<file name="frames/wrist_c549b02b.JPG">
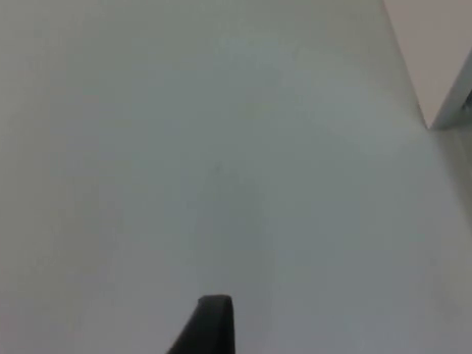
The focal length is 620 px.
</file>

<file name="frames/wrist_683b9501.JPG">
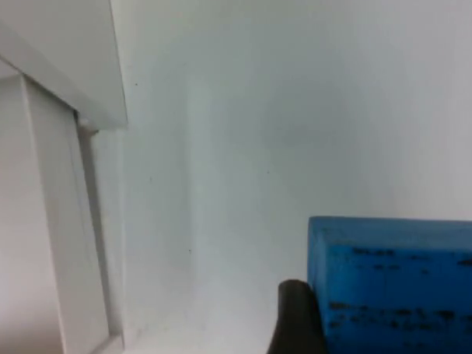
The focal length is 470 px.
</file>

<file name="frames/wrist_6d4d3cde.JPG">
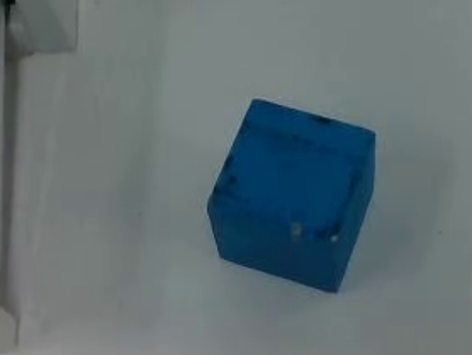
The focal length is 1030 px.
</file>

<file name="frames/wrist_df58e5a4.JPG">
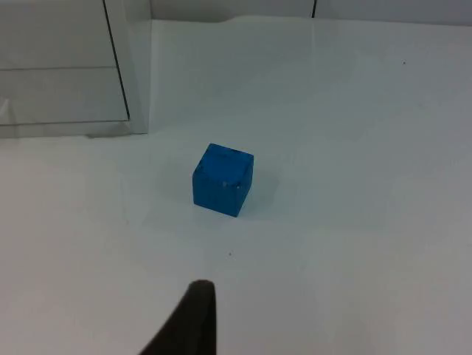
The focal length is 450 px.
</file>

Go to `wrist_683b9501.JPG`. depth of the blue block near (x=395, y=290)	9.3 cm.
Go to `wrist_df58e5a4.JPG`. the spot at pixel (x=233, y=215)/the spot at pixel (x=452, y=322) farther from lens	The spot at pixel (x=233, y=215).
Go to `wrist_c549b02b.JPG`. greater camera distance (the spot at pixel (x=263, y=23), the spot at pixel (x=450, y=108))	The spot at pixel (x=263, y=23).
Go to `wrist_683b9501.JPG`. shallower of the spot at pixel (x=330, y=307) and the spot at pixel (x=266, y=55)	The spot at pixel (x=330, y=307).
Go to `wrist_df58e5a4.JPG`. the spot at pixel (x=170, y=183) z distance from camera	50.4 cm.
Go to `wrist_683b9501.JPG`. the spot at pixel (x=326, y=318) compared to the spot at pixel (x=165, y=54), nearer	The spot at pixel (x=326, y=318).
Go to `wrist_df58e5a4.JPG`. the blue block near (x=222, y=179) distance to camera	44.3 cm.
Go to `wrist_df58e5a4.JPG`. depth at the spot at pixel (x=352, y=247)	45.5 cm.
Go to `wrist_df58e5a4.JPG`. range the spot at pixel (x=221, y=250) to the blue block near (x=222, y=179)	7.0 cm.
